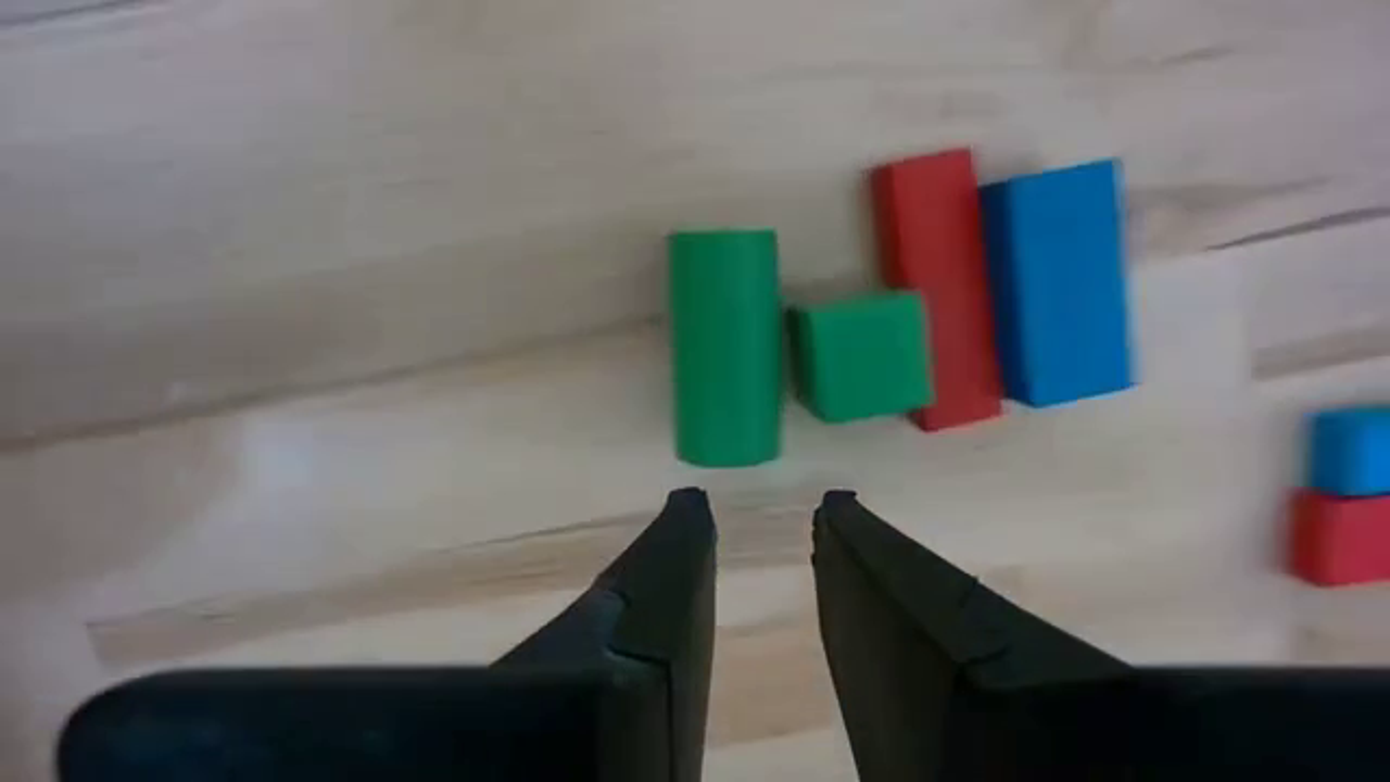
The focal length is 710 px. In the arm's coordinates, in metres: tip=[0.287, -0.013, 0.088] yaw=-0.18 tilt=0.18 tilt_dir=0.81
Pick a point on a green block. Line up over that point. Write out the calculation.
Green block: pixel (724, 346)
Going straight down, the gripper lands at: (714, 419)
Gap right in the picture ≈ 0.003 m
Gap up in the picture ≈ 0.019 m
Picture right, in the arm's axes = (cos(yaw), sin(yaw)) = (cos(-0.18), sin(-0.18)) = (0.984, -0.179)
Picture up, in the arm's axes = (-sin(yaw), cos(yaw)) = (0.179, 0.984)
Move = gap right × picture right + gap up × picture up = 0.003 × (0.984, -0.179) + 0.019 × (0.179, 0.984) = (0.006, 0.018) m
New position = tip + move = (0.287, -0.013) + (0.006, 0.018) = (0.293, 0.005) m
Length of the move = √(0.006² + 0.018²) = 0.019 m
Lined up already (within 0.02 m)? 0.019 < 0.02, so yes
